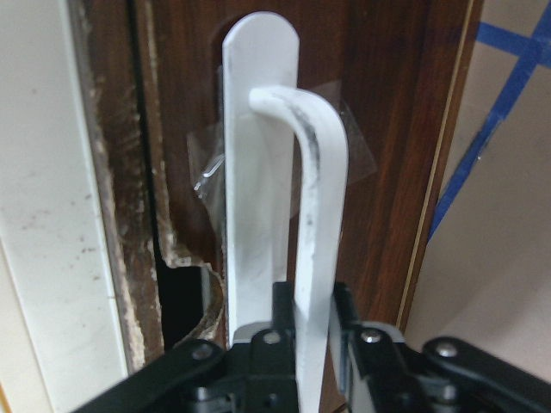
camera to point (480, 274) distance pls
In millimetres, please. Digits only.
=> 257
How far away does point (221, 191) sit from the point where this was shot in millimetres? Digits only.
=> 139
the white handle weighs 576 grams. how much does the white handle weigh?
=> 576 grams
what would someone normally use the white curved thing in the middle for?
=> it's a handle for pulling or pushing something open and closed.
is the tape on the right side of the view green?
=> no, it's blue
What's the distance from my viewpoint to point (202, 28) in millimetres? Digits only.
=> 115
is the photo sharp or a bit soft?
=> a bit soft and grainy
How far from the camera would you say the handle at (318, 197) is in millimetres? Digits only.
=> 117
